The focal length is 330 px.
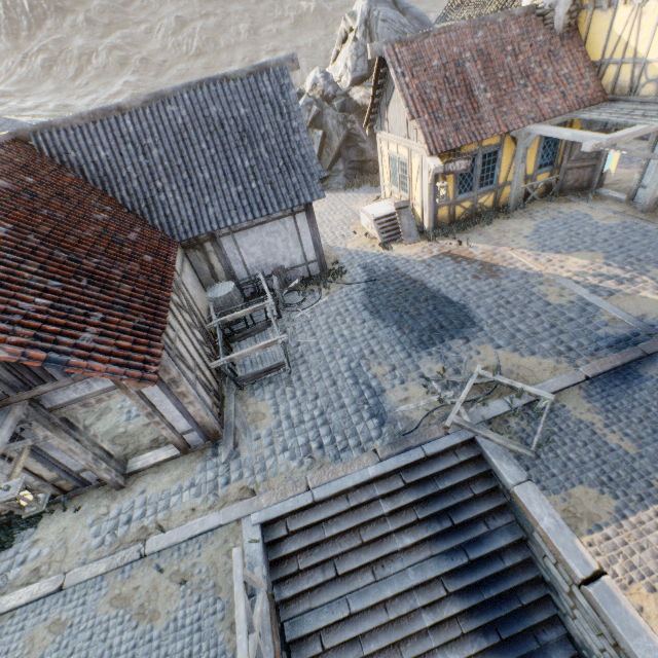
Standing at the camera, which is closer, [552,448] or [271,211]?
[552,448]

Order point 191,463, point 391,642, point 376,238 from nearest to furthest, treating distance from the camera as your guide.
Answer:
point 391,642
point 191,463
point 376,238

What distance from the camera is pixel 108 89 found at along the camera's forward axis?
47.1 meters

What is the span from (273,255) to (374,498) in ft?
25.7

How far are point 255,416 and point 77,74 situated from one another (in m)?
70.5

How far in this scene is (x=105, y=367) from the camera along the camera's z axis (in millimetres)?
4531

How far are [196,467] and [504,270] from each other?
990cm

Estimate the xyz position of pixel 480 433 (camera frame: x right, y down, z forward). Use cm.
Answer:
(286, 197, 621)

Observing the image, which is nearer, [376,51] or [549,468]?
[549,468]

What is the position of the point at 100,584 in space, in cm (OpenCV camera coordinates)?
(-397, 443, 571)

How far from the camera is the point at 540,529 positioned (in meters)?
5.20

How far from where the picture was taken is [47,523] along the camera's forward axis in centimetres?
674

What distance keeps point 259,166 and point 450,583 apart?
1047 centimetres

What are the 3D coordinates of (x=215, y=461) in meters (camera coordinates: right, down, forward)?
(-2.44, 2.84, 7.07)

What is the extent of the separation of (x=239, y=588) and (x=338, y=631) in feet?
8.48

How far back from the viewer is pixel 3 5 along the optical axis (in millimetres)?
57531

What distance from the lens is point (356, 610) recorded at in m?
5.62

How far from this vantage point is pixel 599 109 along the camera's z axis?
34.6 feet

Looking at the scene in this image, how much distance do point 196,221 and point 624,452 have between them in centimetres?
1059

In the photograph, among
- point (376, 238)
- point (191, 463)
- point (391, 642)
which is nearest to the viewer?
point (391, 642)

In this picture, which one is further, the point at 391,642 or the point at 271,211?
the point at 271,211

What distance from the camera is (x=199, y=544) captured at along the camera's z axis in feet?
19.3

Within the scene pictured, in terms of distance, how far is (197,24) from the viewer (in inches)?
2285
